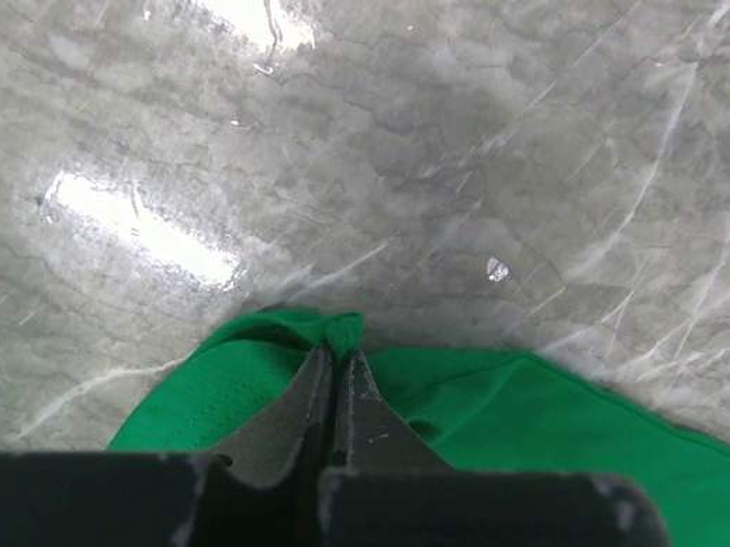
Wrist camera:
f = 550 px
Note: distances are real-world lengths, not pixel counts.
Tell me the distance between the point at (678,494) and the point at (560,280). It's about 96 mm.
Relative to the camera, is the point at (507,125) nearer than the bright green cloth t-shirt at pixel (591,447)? yes
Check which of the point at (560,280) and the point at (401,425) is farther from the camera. The point at (560,280) is further away.
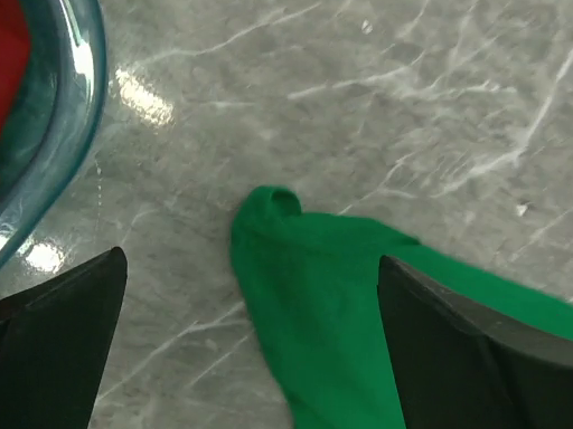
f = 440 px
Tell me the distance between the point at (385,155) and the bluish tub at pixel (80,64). It's about 192 mm.
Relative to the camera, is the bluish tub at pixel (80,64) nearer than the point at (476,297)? yes
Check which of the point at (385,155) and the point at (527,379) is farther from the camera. The point at (385,155) is further away.
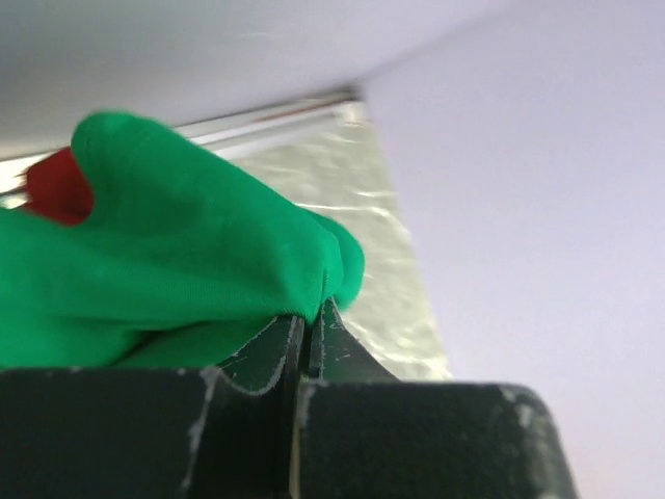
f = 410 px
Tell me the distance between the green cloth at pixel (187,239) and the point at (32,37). It's about 122 mm.
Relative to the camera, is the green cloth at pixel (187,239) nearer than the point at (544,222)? yes
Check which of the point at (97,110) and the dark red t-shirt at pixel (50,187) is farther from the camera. The point at (97,110) is further away.
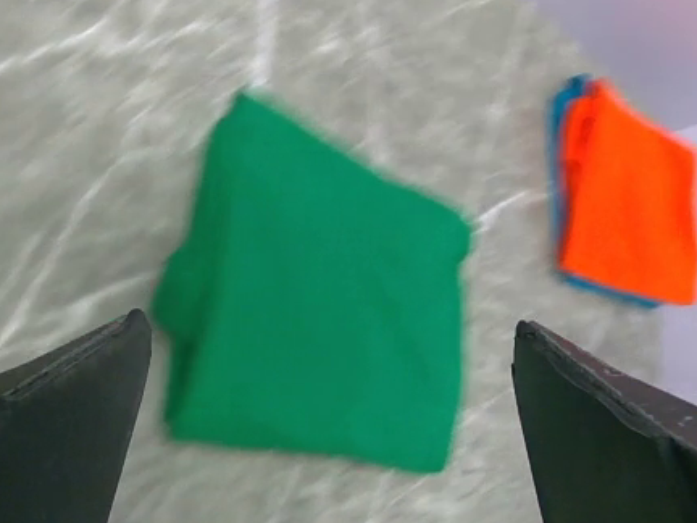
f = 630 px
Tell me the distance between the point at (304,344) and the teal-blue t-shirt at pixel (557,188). It's about 392 mm.
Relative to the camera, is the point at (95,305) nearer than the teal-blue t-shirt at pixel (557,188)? yes
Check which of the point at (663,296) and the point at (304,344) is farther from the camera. The point at (663,296) is further away.
